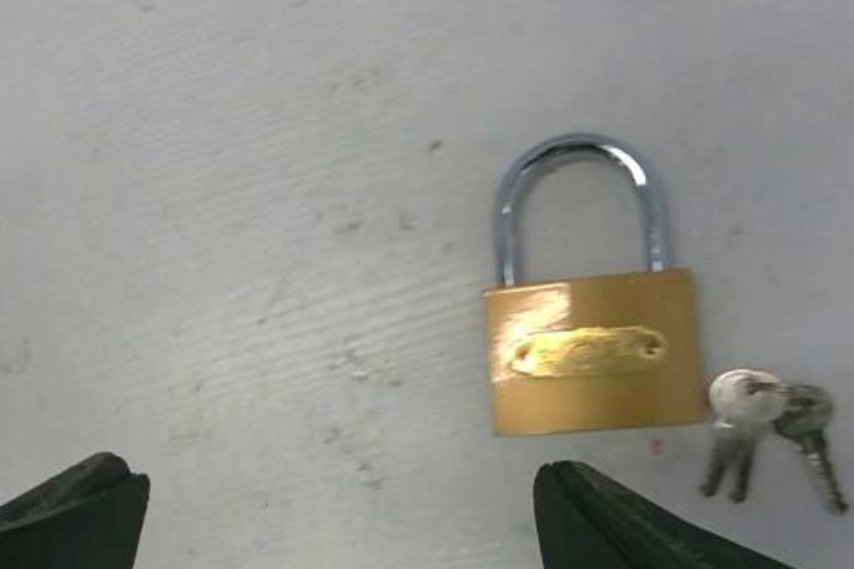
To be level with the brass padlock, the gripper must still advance 0.091 m.
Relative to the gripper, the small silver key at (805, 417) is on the right.
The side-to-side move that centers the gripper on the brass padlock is 0.083 m to the right.
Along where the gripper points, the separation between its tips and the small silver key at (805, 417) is 0.070 m.
